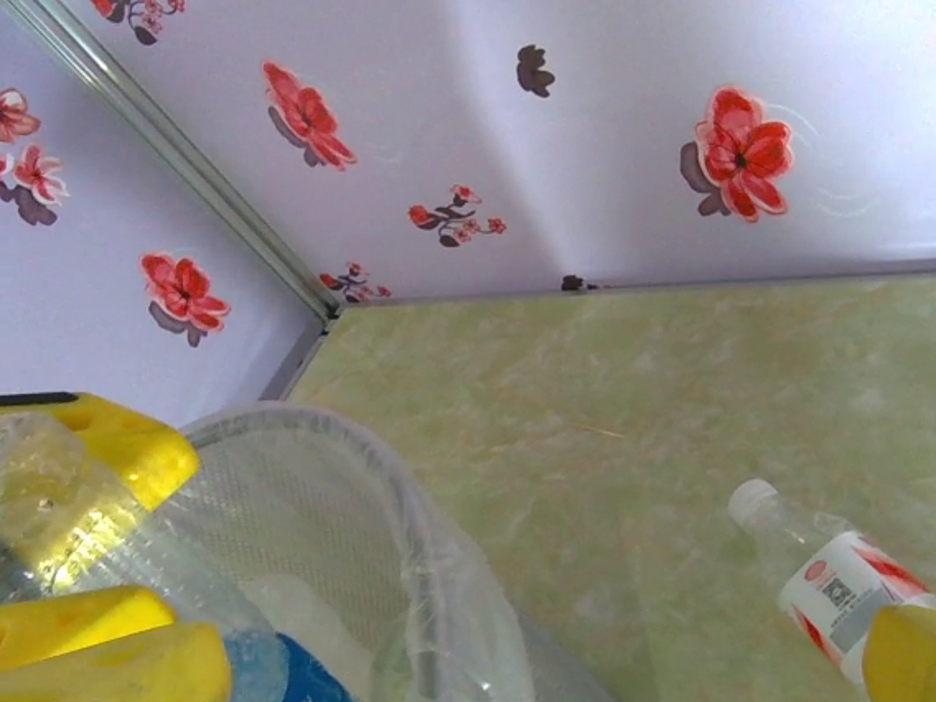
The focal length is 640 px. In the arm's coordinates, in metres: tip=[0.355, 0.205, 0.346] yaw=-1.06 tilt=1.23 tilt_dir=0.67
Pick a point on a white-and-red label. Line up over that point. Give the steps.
White-and-red label: pixel (833, 599)
Spot straight below the gripper: below the image
Gap right in the image ≈ 0.042 m
Gap up in the image ≈ 0.112 m
Image right, in the arm's axes = (cos(yaw), sin(yaw)) = (cos(-1.06), sin(-1.06)) = (0.489, -0.872)
Image up, in the arm's axes = (-sin(yaw), cos(yaw)) = (0.872, 0.489)
Move = gap right · image right + gap up · image up = 0.042 · (0.489, -0.872) + 0.112 · (0.872, 0.489) = (0.118, 0.018) m
Target = tip + move = (0.355, 0.205) + (0.118, 0.018) = (0.473, 0.223) m
Distance to move = √(0.118² + 0.018²) = 0.119 m
Lined up before the move (within 0.02 m)? 0.119 ≥ 0.02, so no
